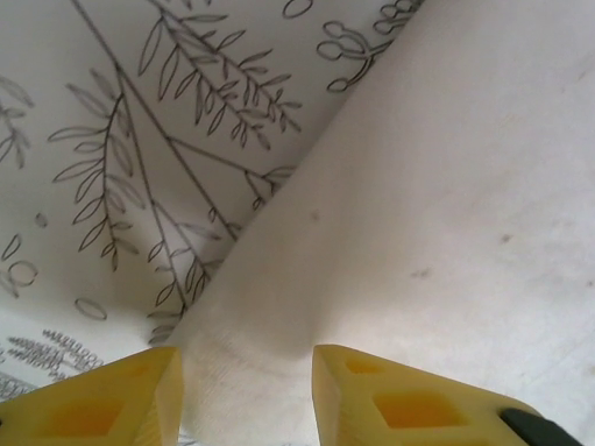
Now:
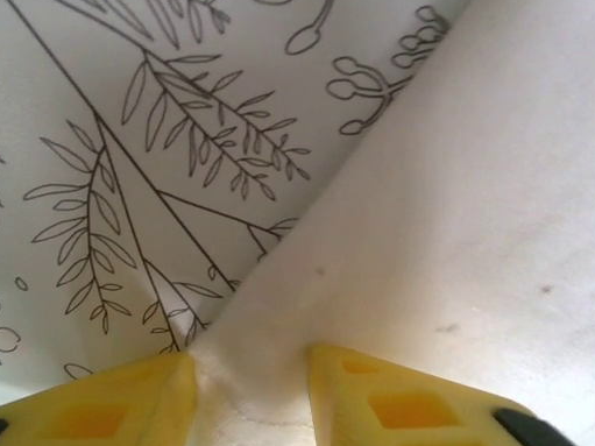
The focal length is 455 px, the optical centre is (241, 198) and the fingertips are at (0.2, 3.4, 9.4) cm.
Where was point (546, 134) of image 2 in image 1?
[506, 96]
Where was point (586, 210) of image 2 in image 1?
[539, 165]
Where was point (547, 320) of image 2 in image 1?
[507, 268]
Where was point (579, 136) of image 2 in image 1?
[533, 98]
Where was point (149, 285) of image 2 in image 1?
[156, 226]
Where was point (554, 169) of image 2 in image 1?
[512, 127]
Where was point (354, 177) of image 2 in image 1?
[340, 131]
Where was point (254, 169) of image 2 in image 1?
[252, 120]
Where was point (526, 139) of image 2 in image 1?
[489, 99]
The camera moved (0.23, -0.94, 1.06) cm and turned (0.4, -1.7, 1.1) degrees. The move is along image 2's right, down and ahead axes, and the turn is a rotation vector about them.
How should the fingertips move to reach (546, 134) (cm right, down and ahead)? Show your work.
In image 1: (506, 96)
Lens distortion: small
With the camera's turn undone = (506, 96) rotated by (-0.4, 1.7, -1.1) degrees = (522, 92)
Shift in y = 92 - 134 = -42 px
Pixels from centre = 92 - 198 = -106 px
Depth = (focal length * move down - pixels from centre * move ahead) / shift = (455 * (-0.94) - (-106) * 1.06) / (-42) = (-427.7 - (-112.36)) / (-42) = -315.34 / (-42) = 7.5 cm
Right of the camera = (x - centre x) * depth / focal length = (546 - 241) * 7.5 / 455 = 5.0 cm
Down from the camera = (y - centre y) * depth / focal length = (134 - 198) * 7.5 / 455 = -1.1 cm
From the fingertips = (right, down, depth) - fingertips = (5.0, -1.1, 7.5) - (0.2, 3.4, 9.4) = (4.8, -4.5, -1.9) cm
Would closing now pinch that exact spot? no
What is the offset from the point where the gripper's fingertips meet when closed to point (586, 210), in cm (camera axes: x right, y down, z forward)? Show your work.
In image 1: (539, 165)
Lens distortion: small
With the camera's turn undone = (539, 165) rotated by (-0.4, 1.7, -1.1) degrees = (558, 162)
Shift in y = 162 - 210 = -48 px
Pixels from centre = 162 - 198 = -36 px
Depth = (focal length * move down - pixels from centre * move ahead) / shift = (455 * (-0.94) - (-36) * 1.06) / (-48) = (-427.7 - (-38.16)) / (-48) = -389.54 / (-48) = 8.1 cm
Right of the camera = (x - centre x) * depth / focal length = (586 - 241) * 8.1 / 455 = 6.1 cm
Down from the camera = (y - centre y) * depth / focal length = (210 - 198) * 8.1 / 455 = 0.2 cm
From the fingertips = (right, down, depth) - fingertips = (6.1, 0.2, 8.1) - (0.2, 3.4, 9.4) = (5.9, -3.2, -1.3) cm
Would closing now pinch that exact spot? no
